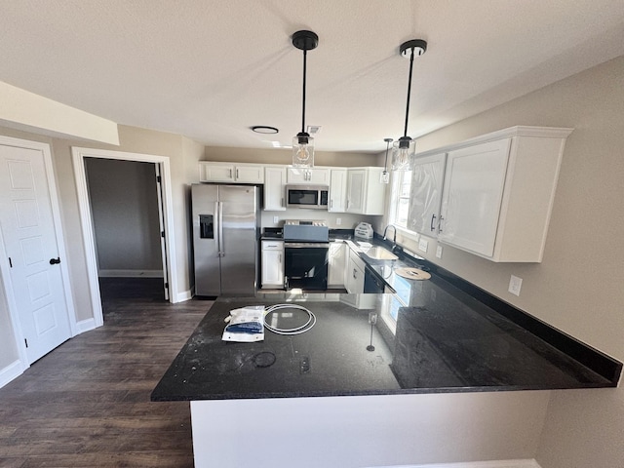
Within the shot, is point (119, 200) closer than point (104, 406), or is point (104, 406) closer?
point (104, 406)

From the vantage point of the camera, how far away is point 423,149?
2.88m

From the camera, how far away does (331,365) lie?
1.16 meters

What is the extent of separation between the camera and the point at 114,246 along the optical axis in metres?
4.59

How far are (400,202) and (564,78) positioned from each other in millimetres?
2194

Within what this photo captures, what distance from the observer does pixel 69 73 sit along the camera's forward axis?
1.55 m

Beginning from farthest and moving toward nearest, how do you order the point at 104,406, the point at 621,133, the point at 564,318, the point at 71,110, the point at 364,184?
1. the point at 364,184
2. the point at 71,110
3. the point at 104,406
4. the point at 564,318
5. the point at 621,133

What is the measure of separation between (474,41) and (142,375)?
10.6ft

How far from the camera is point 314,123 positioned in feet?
8.27

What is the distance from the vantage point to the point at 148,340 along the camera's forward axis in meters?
2.74

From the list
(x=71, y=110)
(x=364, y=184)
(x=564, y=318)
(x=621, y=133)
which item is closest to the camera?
(x=621, y=133)

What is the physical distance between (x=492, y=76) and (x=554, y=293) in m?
1.25

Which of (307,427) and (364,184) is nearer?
(307,427)

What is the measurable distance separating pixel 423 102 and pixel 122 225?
5.07 m

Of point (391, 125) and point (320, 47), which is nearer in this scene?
point (320, 47)

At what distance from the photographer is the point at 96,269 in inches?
118

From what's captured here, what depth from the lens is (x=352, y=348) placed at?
1.29 meters

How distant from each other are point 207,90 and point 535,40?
72.0 inches

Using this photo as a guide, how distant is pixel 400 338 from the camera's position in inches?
55.1

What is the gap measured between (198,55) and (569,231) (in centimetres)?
213

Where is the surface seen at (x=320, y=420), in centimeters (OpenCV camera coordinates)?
(4, 98, 133)

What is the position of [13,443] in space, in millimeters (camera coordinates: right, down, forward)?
(-1937, 1356, 1635)

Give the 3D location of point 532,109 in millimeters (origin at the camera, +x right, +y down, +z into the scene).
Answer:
(1355, -763, 1548)
